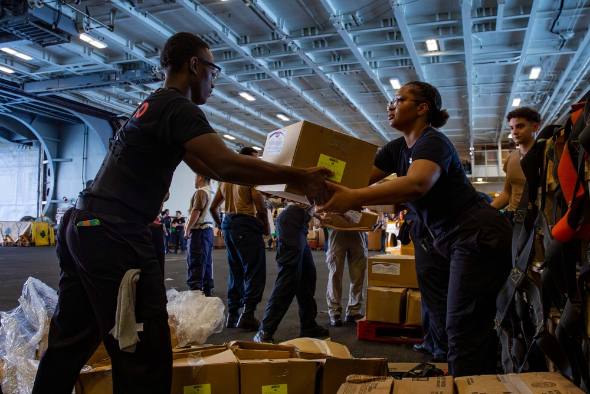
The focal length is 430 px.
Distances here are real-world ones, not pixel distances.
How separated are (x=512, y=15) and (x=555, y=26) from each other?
1529mm

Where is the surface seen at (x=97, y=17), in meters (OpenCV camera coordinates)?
(-4.26, -3.86, 9.31)

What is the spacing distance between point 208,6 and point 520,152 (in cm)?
708

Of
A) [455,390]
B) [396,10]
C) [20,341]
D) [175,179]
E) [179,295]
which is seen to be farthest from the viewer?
[175,179]

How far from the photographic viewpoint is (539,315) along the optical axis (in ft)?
5.32

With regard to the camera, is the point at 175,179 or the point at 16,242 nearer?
the point at 16,242

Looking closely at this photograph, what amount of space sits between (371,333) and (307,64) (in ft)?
30.3

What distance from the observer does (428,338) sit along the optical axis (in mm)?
3271

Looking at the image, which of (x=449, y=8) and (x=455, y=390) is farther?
(x=449, y=8)

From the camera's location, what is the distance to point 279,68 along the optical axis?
11.6m

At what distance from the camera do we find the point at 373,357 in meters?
3.17

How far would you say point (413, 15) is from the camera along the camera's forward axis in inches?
365

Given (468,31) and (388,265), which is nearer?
(388,265)

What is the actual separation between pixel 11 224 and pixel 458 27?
1785 cm

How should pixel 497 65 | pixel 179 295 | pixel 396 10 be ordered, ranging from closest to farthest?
1. pixel 179 295
2. pixel 396 10
3. pixel 497 65

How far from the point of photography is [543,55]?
11297mm

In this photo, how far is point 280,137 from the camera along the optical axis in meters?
2.17

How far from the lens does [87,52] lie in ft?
36.7

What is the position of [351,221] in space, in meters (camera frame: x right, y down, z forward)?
(0.51, 0.23, 3.93)

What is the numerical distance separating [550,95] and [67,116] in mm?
18538

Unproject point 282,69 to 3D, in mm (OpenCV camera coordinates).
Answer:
(-342, -3436, 11664)

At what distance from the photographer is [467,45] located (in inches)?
390

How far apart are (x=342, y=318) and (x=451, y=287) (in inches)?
108
